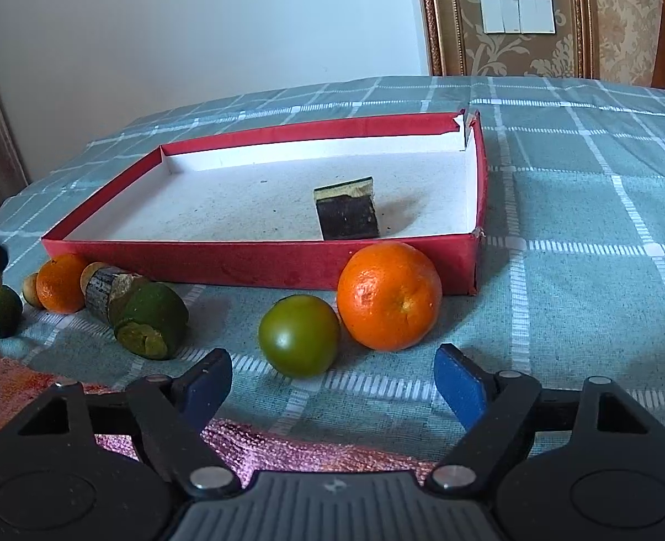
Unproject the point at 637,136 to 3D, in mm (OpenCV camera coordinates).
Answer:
(316, -136, 326)

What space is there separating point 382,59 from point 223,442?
0.927 metres

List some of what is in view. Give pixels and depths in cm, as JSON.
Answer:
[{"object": "cut green fruit", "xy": [150, 320], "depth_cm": 18.2}, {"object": "pink towel", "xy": [7, 387], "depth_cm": 16.5}, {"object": "tray", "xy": [261, 260], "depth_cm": 21.3}, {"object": "dark block", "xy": [346, 210], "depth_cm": 23.1}, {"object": "small lime", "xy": [4, 312], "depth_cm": 22.2}]

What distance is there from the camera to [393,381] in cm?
16.5

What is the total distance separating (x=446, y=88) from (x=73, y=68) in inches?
39.15

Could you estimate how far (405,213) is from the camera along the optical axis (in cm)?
26.6

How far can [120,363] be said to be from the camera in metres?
0.196

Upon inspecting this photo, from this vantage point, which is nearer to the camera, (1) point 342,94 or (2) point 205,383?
(2) point 205,383

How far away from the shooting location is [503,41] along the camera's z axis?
0.742 m

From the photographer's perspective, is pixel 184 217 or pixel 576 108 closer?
pixel 184 217

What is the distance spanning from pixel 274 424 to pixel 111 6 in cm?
111.0

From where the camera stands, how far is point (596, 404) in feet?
0.231

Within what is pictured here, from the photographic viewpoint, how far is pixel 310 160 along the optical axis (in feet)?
1.194

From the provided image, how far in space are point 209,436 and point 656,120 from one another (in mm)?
540

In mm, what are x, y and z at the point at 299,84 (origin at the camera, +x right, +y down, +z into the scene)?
(-79, -440, 907)

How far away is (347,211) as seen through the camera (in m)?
0.231

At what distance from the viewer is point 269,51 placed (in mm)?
864

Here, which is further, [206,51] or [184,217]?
[206,51]
